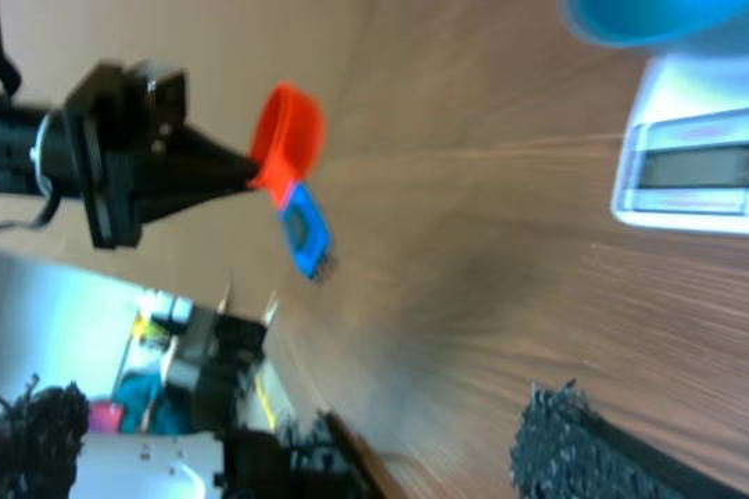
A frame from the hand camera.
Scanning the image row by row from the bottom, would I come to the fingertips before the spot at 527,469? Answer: no
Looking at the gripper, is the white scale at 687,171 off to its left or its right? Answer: right
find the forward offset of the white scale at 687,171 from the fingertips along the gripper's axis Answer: roughly 18 centimeters
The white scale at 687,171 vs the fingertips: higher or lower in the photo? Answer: higher
